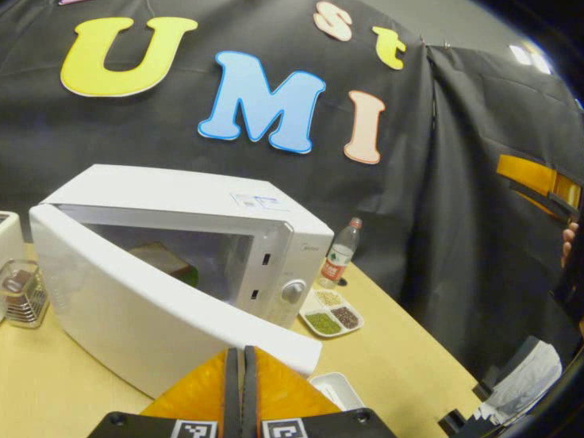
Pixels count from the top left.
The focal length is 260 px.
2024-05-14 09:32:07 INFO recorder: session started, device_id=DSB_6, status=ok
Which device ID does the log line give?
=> The device ID in the log line is DSB_6.
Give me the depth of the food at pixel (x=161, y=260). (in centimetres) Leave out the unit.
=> 47.1
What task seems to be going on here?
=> Opening or closing a microwave door
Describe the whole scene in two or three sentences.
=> A white microwave with its door open stands on a light wooden table, with a bottle, a divided tray of small foods and other containers nearby. Behind it hangs a dark curtain decorated with big colourful letters. Orange gripper fingers are visible at the bottom of the view.
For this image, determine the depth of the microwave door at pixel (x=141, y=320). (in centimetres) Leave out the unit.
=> 15.7
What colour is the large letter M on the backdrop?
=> Light blue
